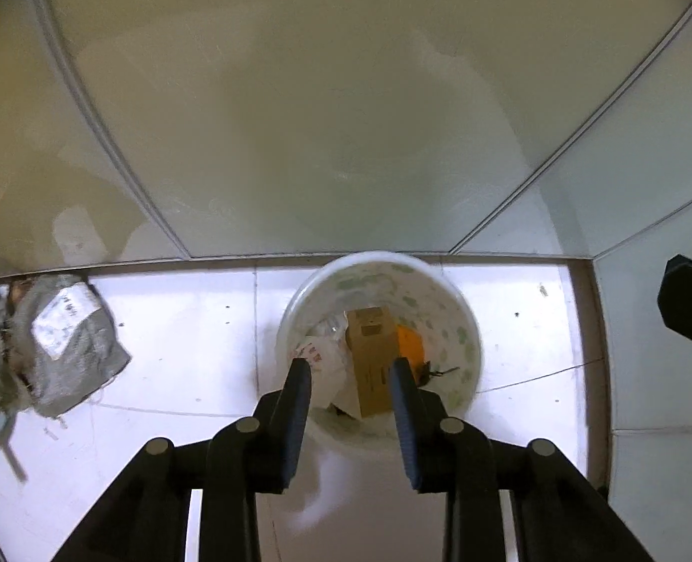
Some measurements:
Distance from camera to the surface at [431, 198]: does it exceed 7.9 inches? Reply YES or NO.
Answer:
YES
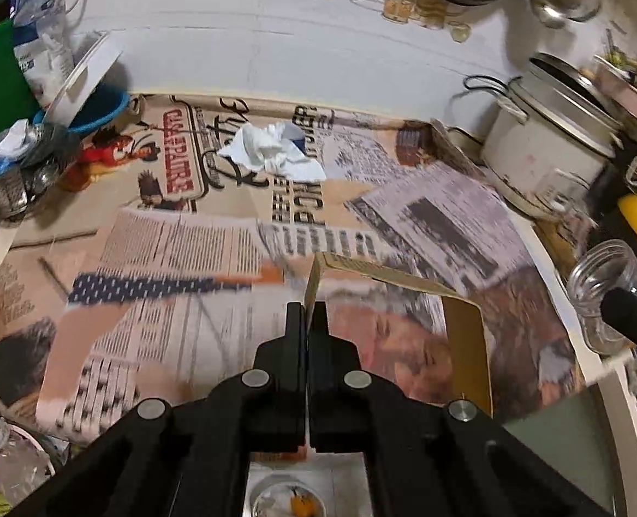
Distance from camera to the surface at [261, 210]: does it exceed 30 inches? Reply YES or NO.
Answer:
NO
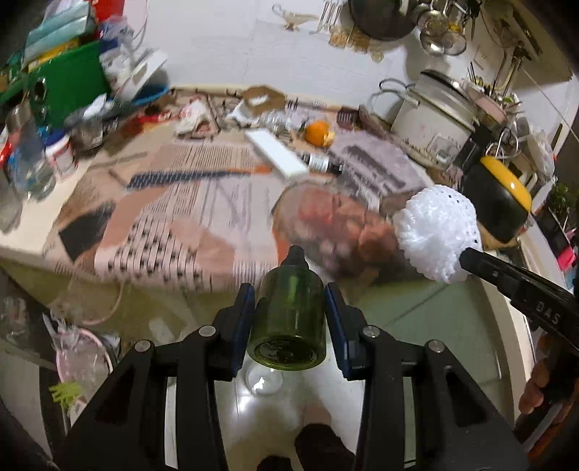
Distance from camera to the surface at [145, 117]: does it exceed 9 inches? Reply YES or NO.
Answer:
YES
